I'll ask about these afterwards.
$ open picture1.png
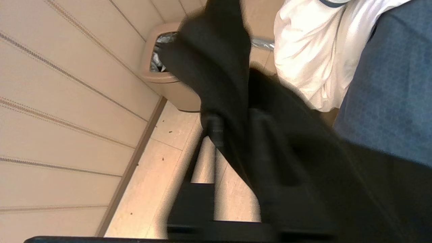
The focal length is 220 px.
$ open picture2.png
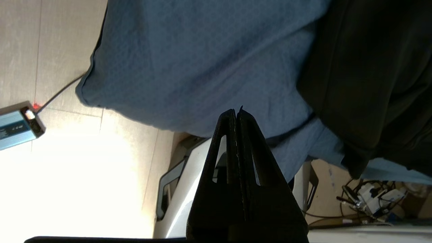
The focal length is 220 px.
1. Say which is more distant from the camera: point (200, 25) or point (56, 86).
Comparing point (200, 25) with point (56, 86), the object at greater depth is point (56, 86).
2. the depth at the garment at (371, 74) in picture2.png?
The depth of the garment at (371, 74) in picture2.png is 0.228 m.
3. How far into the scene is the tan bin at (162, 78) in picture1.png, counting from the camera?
The camera's distance to the tan bin at (162, 78) in picture1.png comes out to 0.786 m.
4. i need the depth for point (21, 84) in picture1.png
In camera coordinates, point (21, 84) in picture1.png has a depth of 0.512 m.
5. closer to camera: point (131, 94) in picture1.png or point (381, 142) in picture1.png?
Between point (131, 94) in picture1.png and point (381, 142) in picture1.png, the one that comes first in depth is point (381, 142) in picture1.png.
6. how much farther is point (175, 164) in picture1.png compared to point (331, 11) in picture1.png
Along the optical axis, point (175, 164) in picture1.png is offset behind point (331, 11) in picture1.png by 0.543 m.
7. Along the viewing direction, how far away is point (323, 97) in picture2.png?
Relative to the camera, point (323, 97) in picture2.png sits at a depth of 0.249 m.
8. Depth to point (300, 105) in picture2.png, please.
The distance between the lens and point (300, 105) in picture2.png is 0.287 m.
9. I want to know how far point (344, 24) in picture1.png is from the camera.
Along the camera's viewing axis, point (344, 24) in picture1.png is 0.395 m out.
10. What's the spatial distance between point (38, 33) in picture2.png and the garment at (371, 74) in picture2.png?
The distance separating point (38, 33) in picture2.png and the garment at (371, 74) in picture2.png is roughly 0.982 m.
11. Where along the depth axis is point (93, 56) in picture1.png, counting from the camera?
The range from the camera to point (93, 56) in picture1.png is 0.652 m.
